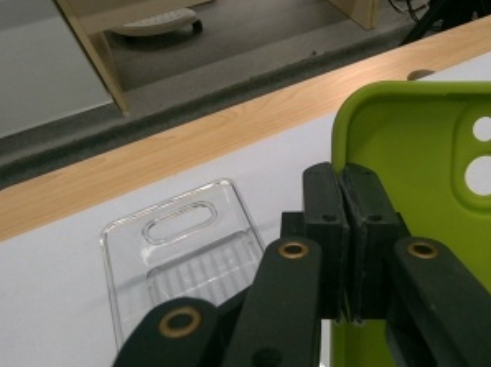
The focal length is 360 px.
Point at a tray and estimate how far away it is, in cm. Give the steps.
Pixel: (185, 247)
Edge pixels: (109, 287), (252, 225)
Size in the image = √((252 - 109)² + (287 - 225)²) = 156 px
Actual size ≈ 12.8 cm
Distance from the camera = focal length · actual size / size in the image = 360 · 12.8 / 156 = 29.5 cm
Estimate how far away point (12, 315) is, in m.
0.290
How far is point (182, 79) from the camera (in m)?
1.537
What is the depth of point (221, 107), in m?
1.410
